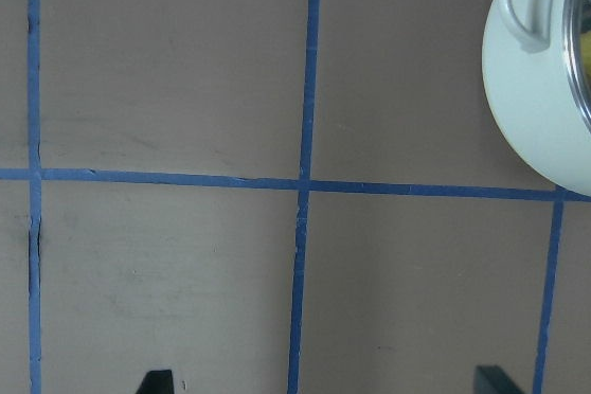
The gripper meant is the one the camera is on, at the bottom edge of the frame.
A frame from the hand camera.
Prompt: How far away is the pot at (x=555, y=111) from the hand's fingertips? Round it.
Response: Approx. 27 cm

